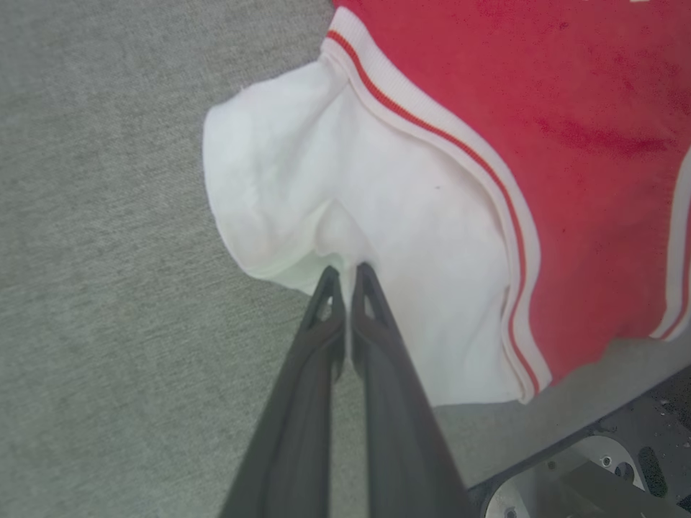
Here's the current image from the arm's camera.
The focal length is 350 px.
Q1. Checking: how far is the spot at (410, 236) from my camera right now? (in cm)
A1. around 12.9 cm

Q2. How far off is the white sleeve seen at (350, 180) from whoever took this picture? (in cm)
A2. around 12.6 cm

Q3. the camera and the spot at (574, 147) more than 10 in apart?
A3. no

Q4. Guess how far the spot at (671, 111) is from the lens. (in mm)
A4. around 143 mm

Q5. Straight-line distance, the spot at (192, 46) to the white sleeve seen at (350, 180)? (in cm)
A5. around 7.7 cm

